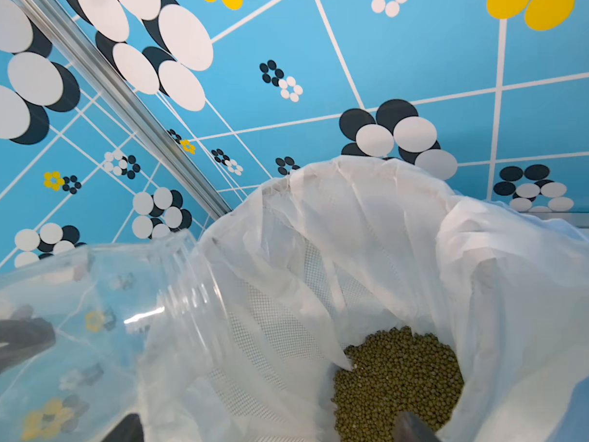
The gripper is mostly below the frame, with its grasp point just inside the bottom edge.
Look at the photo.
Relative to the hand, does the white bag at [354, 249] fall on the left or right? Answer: right
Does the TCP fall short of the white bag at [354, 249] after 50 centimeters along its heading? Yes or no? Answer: No.
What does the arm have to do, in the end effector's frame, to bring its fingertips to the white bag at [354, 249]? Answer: 8.4 centimeters to the right, 4.9 centimeters down and 20.7 centimeters forward.
